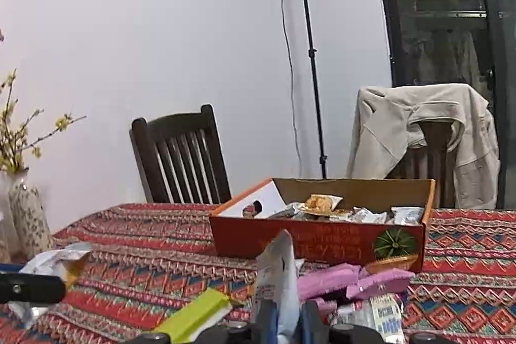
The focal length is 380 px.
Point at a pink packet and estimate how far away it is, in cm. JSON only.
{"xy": [395, 280], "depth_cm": 37.4}
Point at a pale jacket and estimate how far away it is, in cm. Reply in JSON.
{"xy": [389, 115], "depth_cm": 127.1}
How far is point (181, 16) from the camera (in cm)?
117.4
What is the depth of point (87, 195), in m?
0.901
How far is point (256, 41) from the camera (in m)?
1.625
